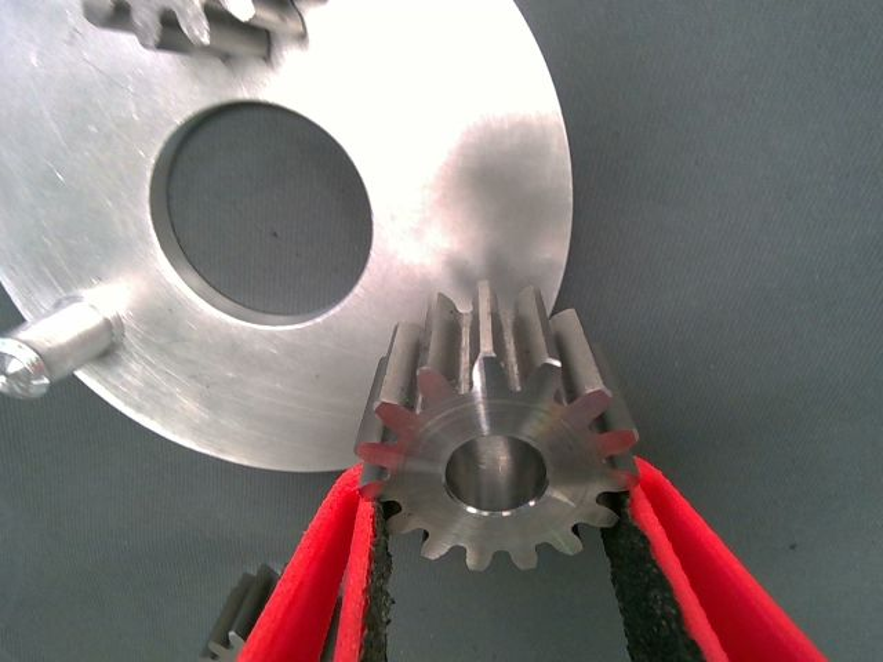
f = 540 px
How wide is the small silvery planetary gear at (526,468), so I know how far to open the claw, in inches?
The physical width of the small silvery planetary gear at (526,468) comes out to 1.5 inches.
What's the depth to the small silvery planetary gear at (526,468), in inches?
Relative to the camera, the small silvery planetary gear at (526,468) sits at a depth of 3.3 inches.
